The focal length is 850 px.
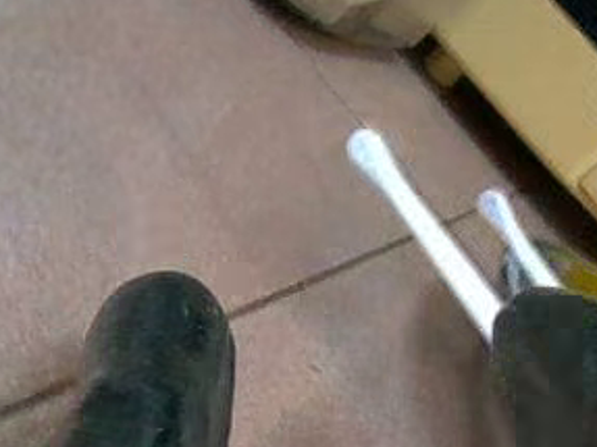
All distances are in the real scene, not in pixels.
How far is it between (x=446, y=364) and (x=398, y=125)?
4.82 inches

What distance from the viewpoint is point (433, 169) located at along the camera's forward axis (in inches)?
11.69

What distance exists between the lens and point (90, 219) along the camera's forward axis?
0.483 feet

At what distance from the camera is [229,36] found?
0.25 metres

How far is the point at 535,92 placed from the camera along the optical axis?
0.34m

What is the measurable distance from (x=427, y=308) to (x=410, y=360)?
2.7 centimetres

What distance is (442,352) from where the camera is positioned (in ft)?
0.67

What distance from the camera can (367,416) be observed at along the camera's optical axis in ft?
0.54

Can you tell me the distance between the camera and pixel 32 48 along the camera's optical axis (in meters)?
0.17

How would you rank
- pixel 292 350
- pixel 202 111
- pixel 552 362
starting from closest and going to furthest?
pixel 552 362 → pixel 292 350 → pixel 202 111

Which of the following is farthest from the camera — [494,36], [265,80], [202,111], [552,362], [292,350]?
[494,36]

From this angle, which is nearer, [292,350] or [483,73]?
[292,350]

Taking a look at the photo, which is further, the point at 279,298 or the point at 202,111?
the point at 202,111

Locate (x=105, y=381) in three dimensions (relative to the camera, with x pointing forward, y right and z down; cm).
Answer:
(8.6, -2.0, 1.6)

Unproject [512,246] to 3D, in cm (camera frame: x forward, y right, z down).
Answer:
(21.8, 5.6, 0.6)

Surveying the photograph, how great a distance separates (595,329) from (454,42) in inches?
11.18

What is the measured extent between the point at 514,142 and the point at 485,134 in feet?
0.08

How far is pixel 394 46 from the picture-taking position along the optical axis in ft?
1.09

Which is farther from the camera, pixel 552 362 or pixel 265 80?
pixel 265 80

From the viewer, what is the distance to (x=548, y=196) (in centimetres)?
37.2

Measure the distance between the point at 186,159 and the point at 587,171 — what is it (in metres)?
0.21

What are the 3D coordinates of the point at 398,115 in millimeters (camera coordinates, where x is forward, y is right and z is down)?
(309, 36, -39)

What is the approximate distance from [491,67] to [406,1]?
6.1 centimetres
